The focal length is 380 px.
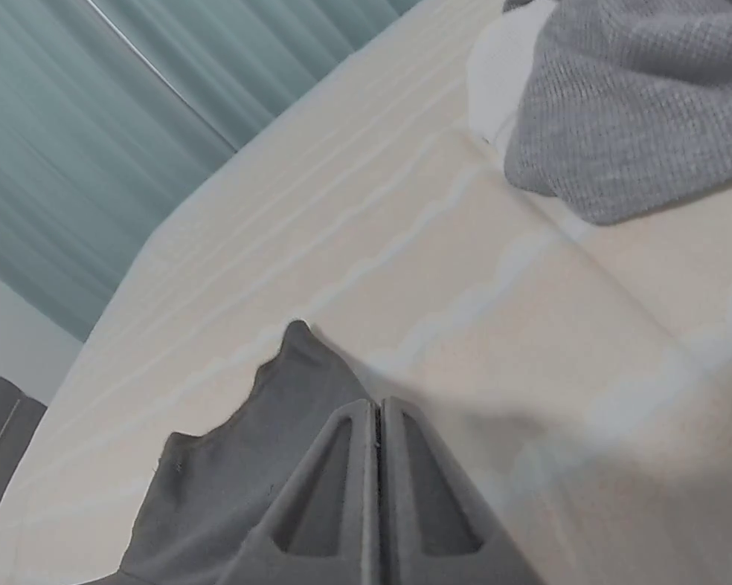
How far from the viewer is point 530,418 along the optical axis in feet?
0.40

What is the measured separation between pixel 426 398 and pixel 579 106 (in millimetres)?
140

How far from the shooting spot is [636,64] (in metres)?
0.11

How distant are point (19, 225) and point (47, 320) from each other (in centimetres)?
67.0

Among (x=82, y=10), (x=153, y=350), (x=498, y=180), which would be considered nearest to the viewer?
(x=498, y=180)

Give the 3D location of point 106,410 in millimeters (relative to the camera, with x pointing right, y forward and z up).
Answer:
(-307, 413, -154)

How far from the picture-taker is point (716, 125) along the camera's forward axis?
0.314 feet

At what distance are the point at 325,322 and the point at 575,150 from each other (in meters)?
0.16

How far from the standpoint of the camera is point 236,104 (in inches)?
48.10

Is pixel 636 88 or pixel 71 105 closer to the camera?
pixel 636 88

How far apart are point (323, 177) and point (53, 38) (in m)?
1.49

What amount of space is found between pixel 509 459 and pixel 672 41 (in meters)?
0.15

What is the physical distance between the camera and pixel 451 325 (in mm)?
169

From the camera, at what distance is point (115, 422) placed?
36.9 cm

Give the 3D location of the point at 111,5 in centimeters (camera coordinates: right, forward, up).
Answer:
(-90.9, 93.8, 94.5)

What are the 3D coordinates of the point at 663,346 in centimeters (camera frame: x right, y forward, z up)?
(9.2, 10.4, -2.1)

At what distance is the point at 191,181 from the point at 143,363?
47.16 inches

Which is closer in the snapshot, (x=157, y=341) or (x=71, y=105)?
(x=157, y=341)

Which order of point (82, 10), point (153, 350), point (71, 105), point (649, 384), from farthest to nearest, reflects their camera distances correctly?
point (71, 105) → point (82, 10) → point (153, 350) → point (649, 384)

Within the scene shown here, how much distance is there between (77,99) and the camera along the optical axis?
45.35 inches

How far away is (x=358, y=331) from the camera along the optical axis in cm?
20.8

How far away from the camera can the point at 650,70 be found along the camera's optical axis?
0.362ft

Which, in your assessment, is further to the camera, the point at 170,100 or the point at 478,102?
the point at 170,100
